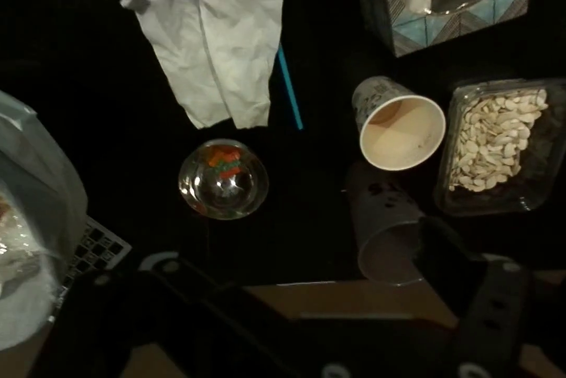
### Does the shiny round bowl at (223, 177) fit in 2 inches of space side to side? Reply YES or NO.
NO.

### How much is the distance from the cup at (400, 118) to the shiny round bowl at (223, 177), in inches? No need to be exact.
Estimated: 10 inches.

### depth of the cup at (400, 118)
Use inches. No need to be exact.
20 inches from the camera.

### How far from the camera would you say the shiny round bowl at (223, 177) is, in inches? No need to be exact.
Roughly 22 inches.

